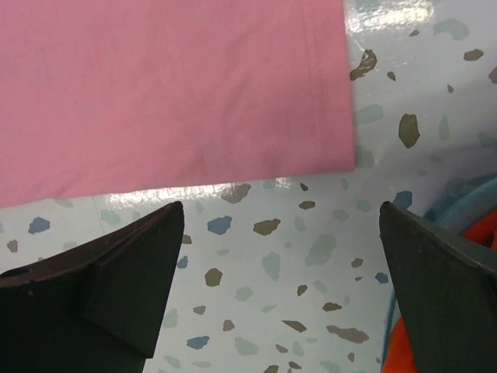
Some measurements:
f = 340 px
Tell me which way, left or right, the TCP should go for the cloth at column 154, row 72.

left

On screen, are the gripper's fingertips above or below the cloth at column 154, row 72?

below

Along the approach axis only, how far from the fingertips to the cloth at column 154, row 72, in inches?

3.8

